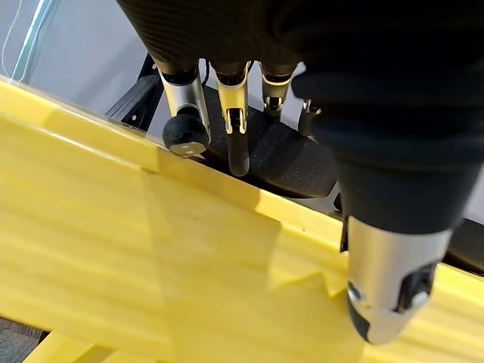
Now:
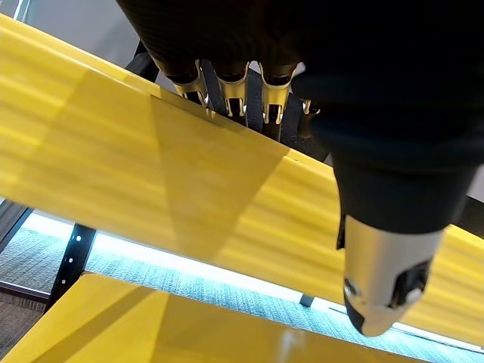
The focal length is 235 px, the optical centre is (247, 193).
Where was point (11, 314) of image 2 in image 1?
[7, 340]
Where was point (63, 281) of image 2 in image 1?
hidden
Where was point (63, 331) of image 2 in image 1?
out of view
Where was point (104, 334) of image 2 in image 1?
out of view
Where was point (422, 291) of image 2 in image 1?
on the gripper
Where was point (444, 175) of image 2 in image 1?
on the gripper
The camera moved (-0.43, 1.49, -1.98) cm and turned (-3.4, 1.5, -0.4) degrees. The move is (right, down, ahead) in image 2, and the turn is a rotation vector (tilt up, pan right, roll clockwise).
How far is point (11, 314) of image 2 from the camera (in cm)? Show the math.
Match in image 1: (7, 340)
Lens distortion: too large to triangulate
Depth: about 54.8 cm
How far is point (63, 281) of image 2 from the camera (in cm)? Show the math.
Match in image 1: hidden, so can't triangulate
Depth: about 45.3 cm
